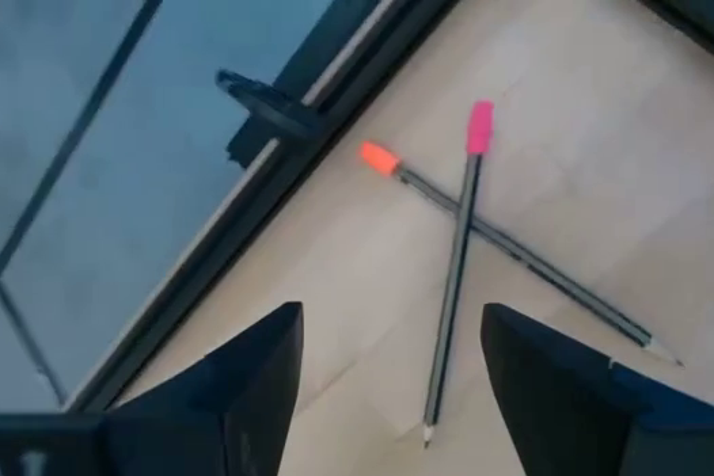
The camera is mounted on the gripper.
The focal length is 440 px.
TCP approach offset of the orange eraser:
146 millimetres
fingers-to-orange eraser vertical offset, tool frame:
up: 15 millimetres
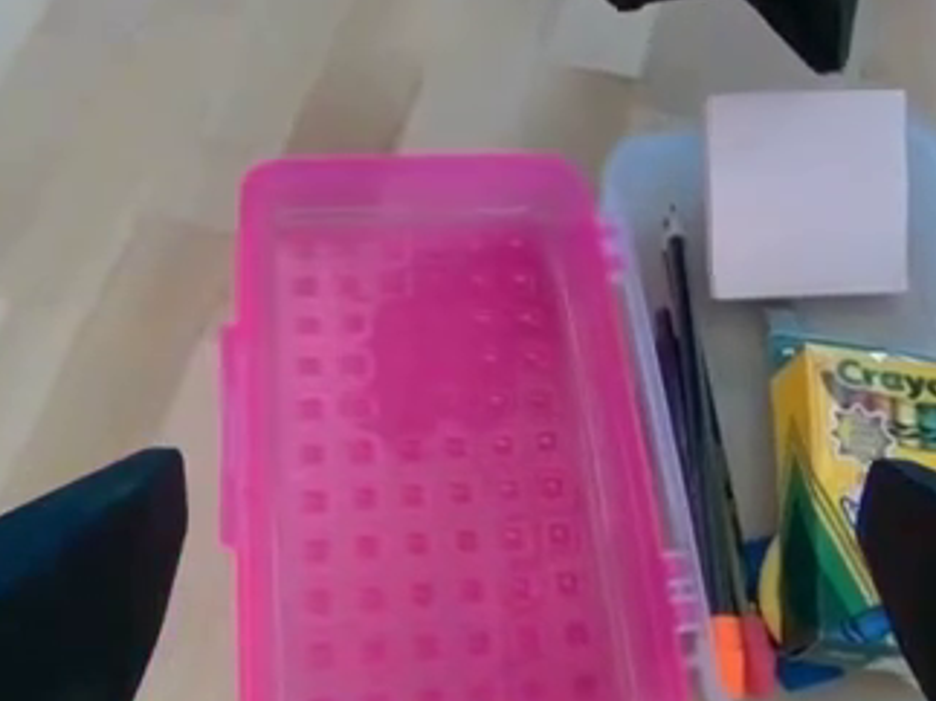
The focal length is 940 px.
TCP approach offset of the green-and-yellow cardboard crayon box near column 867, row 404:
180 millimetres
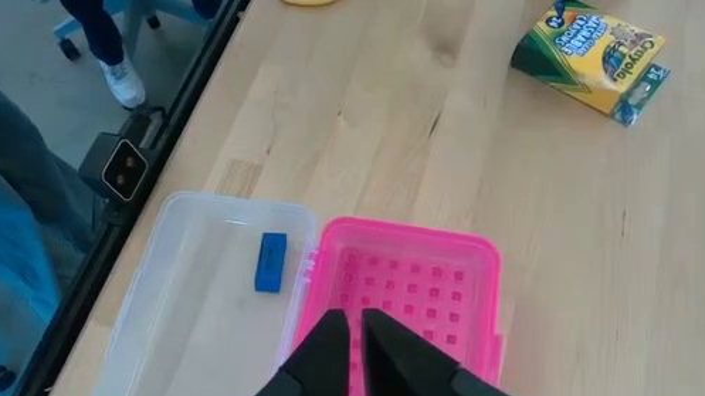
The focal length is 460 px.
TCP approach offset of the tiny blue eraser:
248 millimetres
